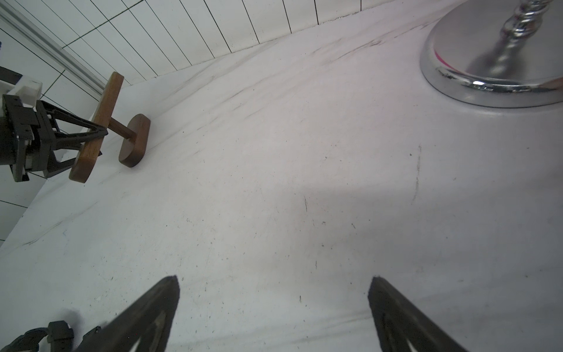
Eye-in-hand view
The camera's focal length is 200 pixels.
Query: Relative to the gripper, how far over to the left or right is the wooden stand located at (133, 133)? No need to be exact. Answer in a sentence.
Result: Measured left/right from the fingertips, the wooden stand sits 289 mm to the left.
Query: What distance separates the wooden stand from the camera? No need to be exact. Answer in a sentence.
Result: The photo places the wooden stand at a depth of 406 mm.
